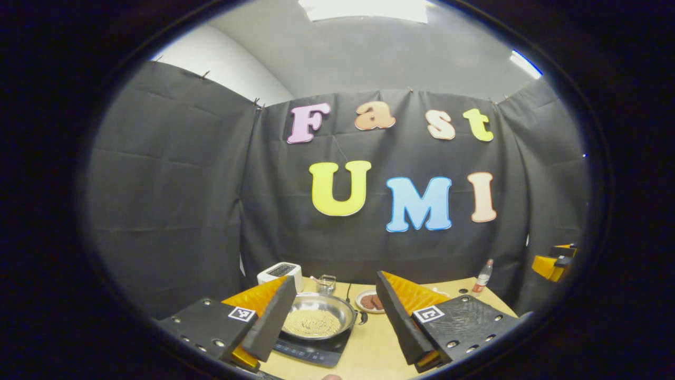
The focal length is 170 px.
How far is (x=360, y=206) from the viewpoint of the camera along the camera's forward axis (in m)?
0.369

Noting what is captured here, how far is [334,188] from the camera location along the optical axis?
0.394 meters

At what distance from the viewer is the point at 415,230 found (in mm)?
335

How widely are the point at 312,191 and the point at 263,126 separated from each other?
0.321 meters

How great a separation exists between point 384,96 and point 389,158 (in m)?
0.218

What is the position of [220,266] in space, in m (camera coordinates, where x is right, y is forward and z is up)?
(-0.339, 0.358, -0.243)

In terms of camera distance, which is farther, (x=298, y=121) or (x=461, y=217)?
(x=298, y=121)

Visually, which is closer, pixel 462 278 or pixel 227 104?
pixel 462 278

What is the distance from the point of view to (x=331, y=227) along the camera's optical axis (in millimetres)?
389

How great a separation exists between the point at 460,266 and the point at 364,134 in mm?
444

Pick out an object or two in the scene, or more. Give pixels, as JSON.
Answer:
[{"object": "wooden table", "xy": [369, 348]}, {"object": "steel pot", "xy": [319, 320]}, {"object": "black induction cooktop", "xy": [310, 350]}]

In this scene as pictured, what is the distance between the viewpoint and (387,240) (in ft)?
1.150

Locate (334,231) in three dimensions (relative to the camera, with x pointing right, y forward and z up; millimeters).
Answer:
(-5, 386, -102)

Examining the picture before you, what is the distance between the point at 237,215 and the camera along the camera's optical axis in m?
0.446

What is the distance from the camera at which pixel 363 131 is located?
0.392 metres

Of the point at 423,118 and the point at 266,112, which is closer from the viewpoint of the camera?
the point at 423,118

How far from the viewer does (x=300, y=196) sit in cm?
41.9

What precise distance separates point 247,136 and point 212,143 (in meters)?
0.132
